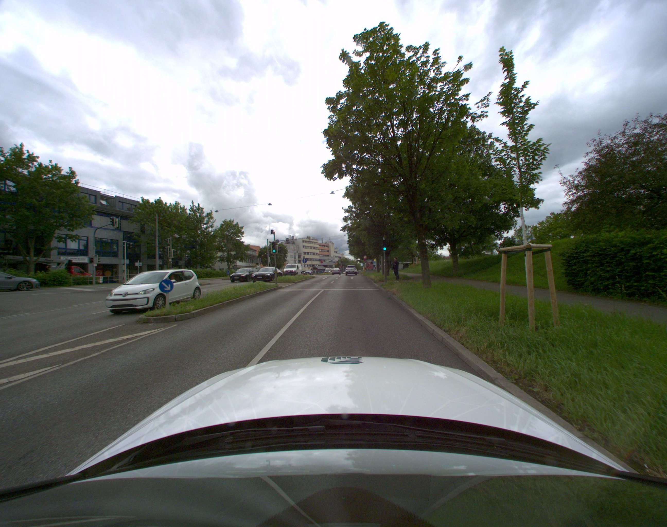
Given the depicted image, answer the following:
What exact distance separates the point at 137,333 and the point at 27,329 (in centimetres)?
403

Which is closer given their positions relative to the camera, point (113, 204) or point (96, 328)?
point (96, 328)

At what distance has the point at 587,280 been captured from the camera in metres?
8.43

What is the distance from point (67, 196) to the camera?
29820 mm

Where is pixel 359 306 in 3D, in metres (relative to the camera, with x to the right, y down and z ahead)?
(0.75, 1.57, 8.94)

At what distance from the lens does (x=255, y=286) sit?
46.8 ft

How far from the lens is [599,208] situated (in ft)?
32.9

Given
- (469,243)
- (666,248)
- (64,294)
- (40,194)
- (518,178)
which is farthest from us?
(40,194)

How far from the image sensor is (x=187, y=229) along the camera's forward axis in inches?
2042

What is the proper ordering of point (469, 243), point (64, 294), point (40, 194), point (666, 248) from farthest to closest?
point (40, 194) > point (469, 243) > point (64, 294) > point (666, 248)

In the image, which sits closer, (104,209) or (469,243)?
(469,243)

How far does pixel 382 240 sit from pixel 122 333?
20.1 m

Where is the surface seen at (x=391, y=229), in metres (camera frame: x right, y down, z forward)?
(5.50, -3.31, 25.82)

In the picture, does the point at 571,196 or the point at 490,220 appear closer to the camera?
the point at 571,196

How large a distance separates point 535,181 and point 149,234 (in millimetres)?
51220

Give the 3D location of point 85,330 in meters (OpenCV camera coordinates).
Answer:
(-6.32, 1.68, 6.25)

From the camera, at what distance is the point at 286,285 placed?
18.4 m

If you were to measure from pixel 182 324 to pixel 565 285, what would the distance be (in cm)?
1290

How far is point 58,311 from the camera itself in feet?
33.4

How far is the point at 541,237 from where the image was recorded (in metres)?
52.6

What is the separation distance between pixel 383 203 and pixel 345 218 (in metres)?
10.6

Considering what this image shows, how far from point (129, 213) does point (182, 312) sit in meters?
45.7

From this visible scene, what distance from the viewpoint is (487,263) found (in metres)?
19.4
